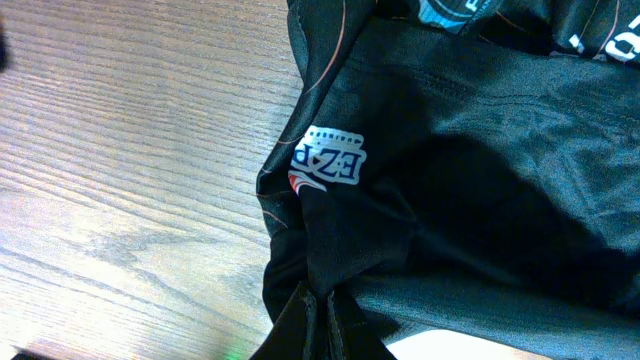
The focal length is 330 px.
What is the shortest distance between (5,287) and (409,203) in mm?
340

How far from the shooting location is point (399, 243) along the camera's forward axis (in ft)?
0.481

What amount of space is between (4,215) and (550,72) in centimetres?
34.0

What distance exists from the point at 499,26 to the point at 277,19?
0.088 metres

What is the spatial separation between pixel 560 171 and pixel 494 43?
0.063m

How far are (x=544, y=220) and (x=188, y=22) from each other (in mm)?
186

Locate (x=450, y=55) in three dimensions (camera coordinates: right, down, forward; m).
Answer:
(0.050, -0.049, 0.127)

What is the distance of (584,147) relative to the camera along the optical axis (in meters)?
0.133

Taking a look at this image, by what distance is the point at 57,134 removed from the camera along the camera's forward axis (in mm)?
188

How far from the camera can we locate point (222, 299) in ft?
0.726

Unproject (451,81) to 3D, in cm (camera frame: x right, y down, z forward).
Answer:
(5.2, -4.0, 13.1)

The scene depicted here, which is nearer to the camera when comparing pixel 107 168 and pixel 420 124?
pixel 420 124

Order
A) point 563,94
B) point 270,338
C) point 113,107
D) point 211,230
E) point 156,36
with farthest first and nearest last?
point 211,230, point 113,107, point 156,36, point 563,94, point 270,338

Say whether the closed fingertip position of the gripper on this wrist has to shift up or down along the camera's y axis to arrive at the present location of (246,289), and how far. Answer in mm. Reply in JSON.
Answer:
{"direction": "down", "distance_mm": 38}

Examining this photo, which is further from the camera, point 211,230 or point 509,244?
point 211,230

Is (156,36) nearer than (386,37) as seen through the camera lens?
No

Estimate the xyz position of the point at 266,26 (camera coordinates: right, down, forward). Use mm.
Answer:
(-24, -66, 138)

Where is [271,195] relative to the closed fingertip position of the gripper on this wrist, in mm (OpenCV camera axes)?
(-24, -26, 64)

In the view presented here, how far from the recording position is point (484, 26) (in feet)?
0.407

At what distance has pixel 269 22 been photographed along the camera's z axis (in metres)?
0.137

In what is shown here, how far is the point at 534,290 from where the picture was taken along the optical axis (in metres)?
0.157

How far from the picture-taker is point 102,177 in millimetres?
195

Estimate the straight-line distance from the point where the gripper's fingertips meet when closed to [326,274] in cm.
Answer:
1.0

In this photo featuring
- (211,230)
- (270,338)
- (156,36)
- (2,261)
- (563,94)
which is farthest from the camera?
(2,261)

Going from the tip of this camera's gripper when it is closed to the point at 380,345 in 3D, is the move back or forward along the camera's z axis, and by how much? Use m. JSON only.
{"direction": "back", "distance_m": 0.037}

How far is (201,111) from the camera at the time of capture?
162 millimetres
